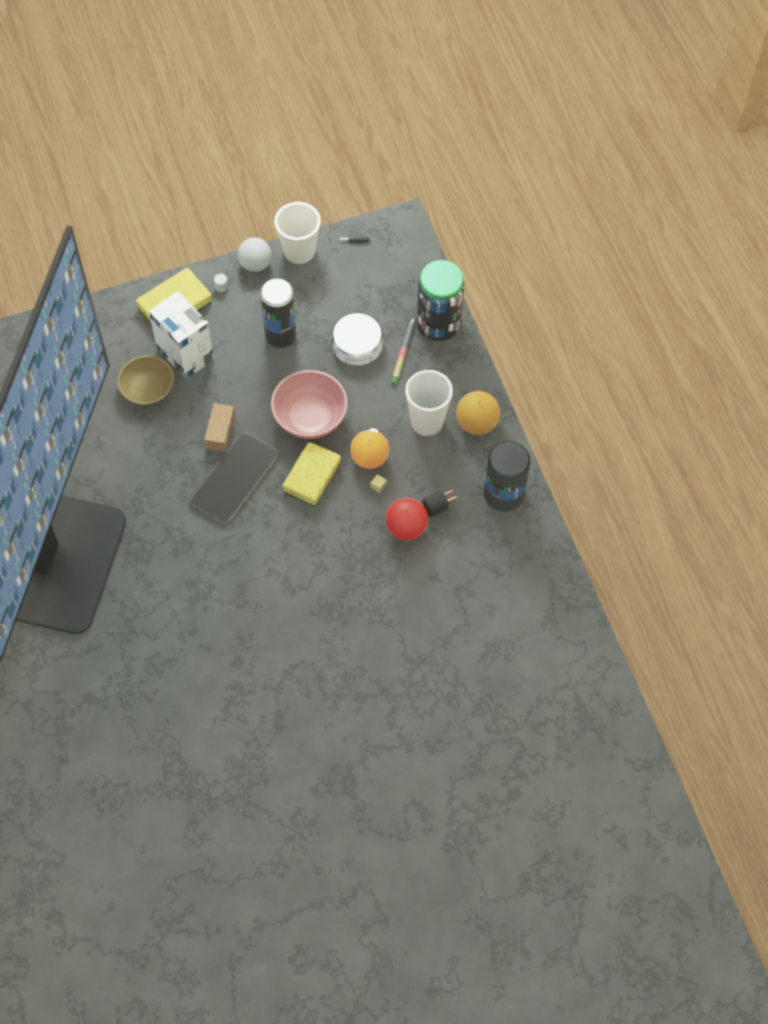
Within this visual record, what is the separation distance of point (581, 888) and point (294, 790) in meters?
0.440

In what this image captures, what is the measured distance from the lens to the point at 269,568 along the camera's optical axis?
2645mm

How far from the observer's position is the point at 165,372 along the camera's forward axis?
9.141 ft

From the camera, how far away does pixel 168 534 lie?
105.11 inches

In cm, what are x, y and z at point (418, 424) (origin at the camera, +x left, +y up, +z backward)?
(-5.6, 14.1, -271.8)

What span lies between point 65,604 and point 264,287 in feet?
1.959

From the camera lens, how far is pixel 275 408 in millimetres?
2736

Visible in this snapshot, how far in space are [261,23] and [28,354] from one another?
1.953 m

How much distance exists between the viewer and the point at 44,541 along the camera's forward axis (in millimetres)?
2540

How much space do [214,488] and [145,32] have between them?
5.567 ft

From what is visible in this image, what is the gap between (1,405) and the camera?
7.275ft

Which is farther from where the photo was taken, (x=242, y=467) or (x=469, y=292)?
(x=469, y=292)

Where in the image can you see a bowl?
(309, 404)

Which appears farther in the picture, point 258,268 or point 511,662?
point 258,268

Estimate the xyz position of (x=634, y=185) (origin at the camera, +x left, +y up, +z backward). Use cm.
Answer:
(-56.1, 73.2, -378.0)

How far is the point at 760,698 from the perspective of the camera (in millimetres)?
3247

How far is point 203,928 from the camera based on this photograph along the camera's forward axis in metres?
2.398

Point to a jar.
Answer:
[440,300]

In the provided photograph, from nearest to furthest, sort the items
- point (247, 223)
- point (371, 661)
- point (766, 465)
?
point (371, 661) < point (766, 465) < point (247, 223)
